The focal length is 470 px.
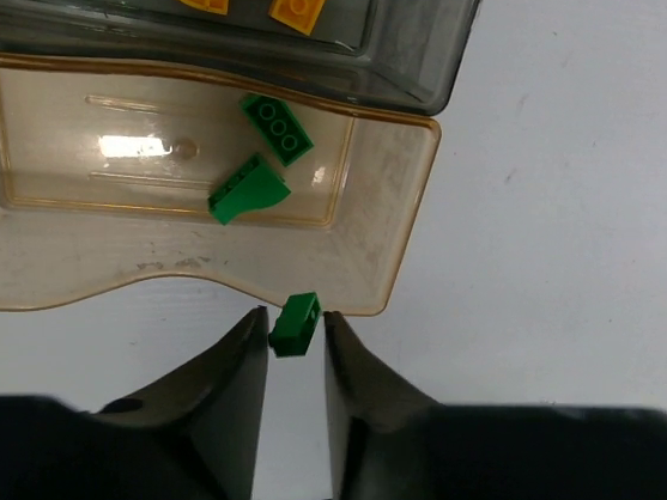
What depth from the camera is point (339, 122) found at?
0.691 feet

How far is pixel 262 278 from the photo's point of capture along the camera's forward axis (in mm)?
193

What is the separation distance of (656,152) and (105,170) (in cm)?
29.1

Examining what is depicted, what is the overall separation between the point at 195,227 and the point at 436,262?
0.136 metres

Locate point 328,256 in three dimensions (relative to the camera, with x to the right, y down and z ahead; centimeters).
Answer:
(-0.2, 0.3, 22.2)

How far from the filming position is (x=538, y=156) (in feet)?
0.826

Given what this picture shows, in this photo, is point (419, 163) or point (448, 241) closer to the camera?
point (419, 163)

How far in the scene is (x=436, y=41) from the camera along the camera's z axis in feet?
0.508

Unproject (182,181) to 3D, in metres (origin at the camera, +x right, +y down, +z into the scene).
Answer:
(-0.067, -0.031, 0.207)

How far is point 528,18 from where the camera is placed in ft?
0.698

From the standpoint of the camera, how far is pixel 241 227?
22.4 centimetres

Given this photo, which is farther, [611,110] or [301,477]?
[301,477]

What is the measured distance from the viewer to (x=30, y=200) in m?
0.193

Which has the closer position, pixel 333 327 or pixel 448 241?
pixel 333 327

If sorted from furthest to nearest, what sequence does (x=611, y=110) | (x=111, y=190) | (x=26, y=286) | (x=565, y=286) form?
(x=565, y=286), (x=611, y=110), (x=111, y=190), (x=26, y=286)

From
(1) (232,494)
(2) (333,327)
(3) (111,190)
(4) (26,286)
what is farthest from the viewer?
(3) (111,190)

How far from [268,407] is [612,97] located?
0.262m

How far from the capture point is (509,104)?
23.2 cm

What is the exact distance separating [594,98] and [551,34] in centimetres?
4.6

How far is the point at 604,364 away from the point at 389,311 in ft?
0.669

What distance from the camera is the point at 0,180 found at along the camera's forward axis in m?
0.186

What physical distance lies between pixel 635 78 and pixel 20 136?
0.940 ft

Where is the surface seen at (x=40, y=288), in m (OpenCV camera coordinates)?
(-0.102, 0.013, 0.157)
